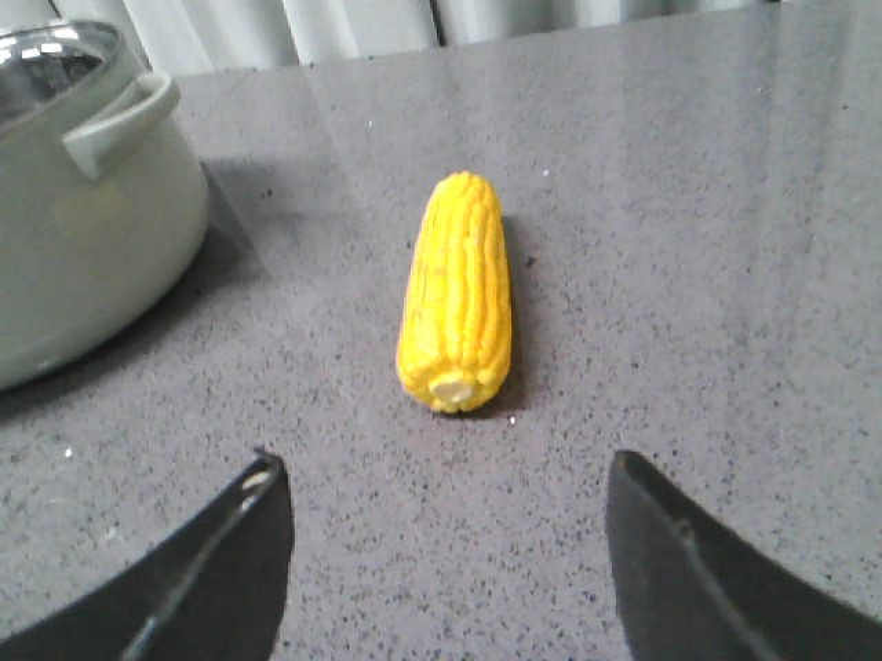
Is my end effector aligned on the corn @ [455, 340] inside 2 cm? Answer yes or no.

no

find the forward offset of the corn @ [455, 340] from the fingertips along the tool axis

about 16.1 cm

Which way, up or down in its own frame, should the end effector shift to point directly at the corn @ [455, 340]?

down

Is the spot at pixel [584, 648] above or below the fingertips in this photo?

below

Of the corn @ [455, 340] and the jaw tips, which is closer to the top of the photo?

the corn @ [455, 340]

